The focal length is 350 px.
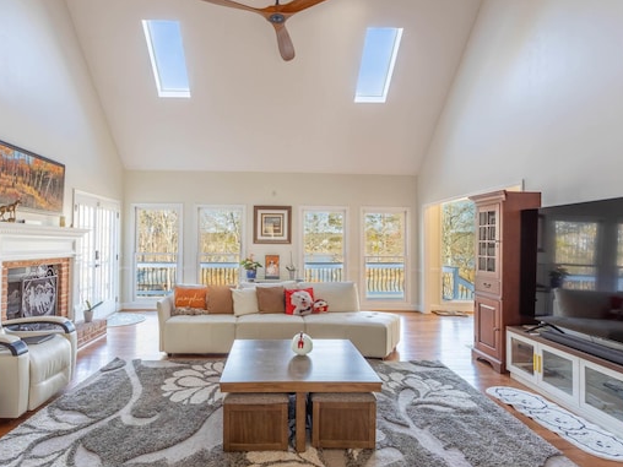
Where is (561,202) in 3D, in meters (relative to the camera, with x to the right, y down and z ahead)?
(2.38, -0.29, 3.58)

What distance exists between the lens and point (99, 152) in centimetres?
550

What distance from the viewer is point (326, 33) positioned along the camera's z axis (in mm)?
4877

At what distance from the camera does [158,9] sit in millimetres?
4493

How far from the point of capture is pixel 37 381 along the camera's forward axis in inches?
96.4

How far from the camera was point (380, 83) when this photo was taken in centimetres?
578

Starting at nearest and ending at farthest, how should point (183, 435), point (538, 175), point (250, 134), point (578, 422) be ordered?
1. point (183, 435)
2. point (578, 422)
3. point (538, 175)
4. point (250, 134)

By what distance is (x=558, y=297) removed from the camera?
320 centimetres

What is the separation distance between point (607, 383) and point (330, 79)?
474cm

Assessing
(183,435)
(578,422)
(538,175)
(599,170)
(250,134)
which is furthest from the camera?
(250,134)

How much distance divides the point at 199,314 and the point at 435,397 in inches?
103

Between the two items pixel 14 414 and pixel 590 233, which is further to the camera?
pixel 590 233

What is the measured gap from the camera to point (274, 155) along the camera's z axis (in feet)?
21.2

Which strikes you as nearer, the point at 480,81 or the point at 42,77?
the point at 42,77

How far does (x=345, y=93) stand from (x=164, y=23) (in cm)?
282

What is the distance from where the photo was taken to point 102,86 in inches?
206

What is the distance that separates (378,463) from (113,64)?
19.3 feet

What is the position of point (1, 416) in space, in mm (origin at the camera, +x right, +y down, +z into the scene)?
(-2202, 1298, 2279)

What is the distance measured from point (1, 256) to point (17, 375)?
1522 millimetres

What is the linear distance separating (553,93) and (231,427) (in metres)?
4.14

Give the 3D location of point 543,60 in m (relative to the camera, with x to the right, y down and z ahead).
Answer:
(2.32, -1.74, 3.76)

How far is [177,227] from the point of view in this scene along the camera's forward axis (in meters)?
6.67
